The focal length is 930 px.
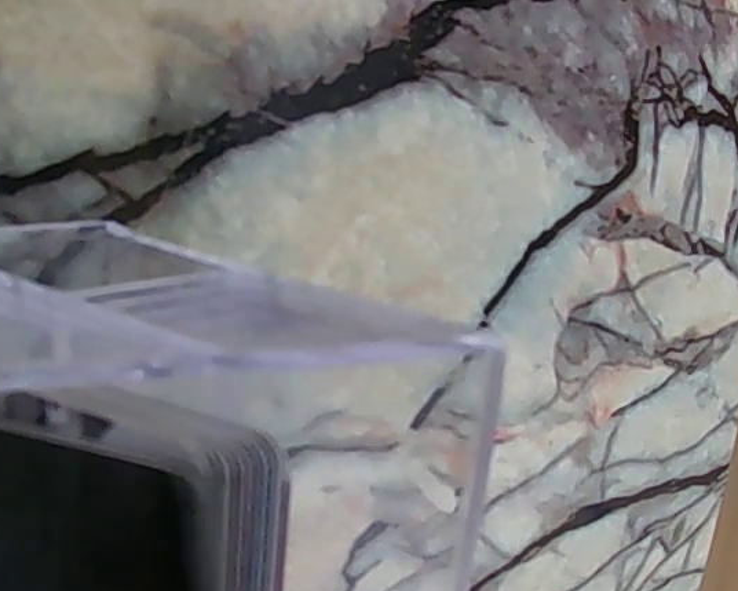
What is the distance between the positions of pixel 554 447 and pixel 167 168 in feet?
0.425

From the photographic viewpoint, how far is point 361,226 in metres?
0.174

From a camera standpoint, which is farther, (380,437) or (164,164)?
(380,437)

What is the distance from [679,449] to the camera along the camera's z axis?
0.273 meters

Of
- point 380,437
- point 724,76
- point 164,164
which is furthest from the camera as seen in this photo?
point 724,76

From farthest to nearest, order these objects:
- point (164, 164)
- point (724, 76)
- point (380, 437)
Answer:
1. point (724, 76)
2. point (380, 437)
3. point (164, 164)

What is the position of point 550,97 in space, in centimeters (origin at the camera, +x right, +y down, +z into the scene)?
(4.0, -4.3, 19.7)

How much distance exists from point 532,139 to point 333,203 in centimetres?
5.3

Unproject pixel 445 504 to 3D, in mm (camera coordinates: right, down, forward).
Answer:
(18, 47, 204)

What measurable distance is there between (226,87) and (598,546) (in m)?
0.178

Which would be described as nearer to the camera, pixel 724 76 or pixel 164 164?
pixel 164 164

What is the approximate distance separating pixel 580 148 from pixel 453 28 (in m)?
0.048

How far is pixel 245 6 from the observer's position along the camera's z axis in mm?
147

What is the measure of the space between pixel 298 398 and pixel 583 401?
0.092 m

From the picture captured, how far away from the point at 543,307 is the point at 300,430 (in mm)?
69

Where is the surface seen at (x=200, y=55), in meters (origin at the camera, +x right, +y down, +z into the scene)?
(-0.027, -0.039, 0.145)

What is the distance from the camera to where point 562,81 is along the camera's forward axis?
0.198 m

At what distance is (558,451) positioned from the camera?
0.759 feet

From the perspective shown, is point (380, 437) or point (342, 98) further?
point (380, 437)

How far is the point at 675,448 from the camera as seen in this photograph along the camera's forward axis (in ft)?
0.886

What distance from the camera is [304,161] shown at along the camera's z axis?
162mm

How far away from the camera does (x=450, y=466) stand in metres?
0.201

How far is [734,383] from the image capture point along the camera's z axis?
0.936 feet
